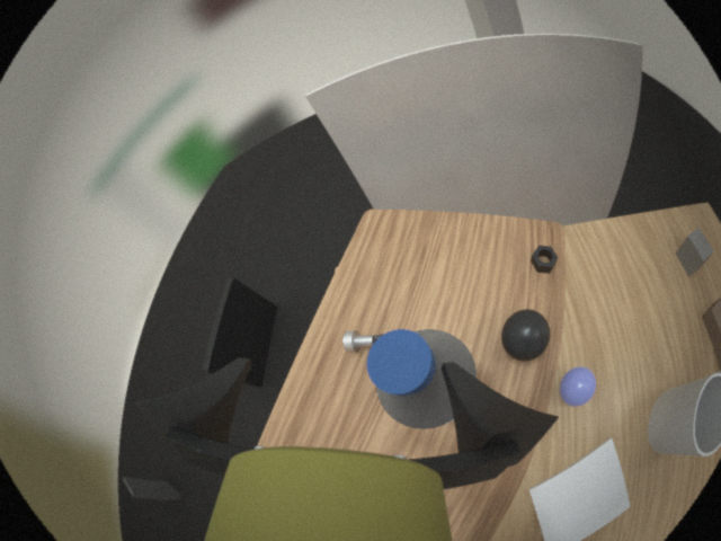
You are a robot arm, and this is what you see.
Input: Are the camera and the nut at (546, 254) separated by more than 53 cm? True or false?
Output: False.
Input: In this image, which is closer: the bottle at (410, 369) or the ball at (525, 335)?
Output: bottle
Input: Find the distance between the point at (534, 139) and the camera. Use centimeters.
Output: 44.8
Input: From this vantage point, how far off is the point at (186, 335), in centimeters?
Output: 219.5
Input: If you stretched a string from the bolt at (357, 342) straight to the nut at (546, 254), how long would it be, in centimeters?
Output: 28.0
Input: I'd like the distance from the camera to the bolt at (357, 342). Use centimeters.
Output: 31.7
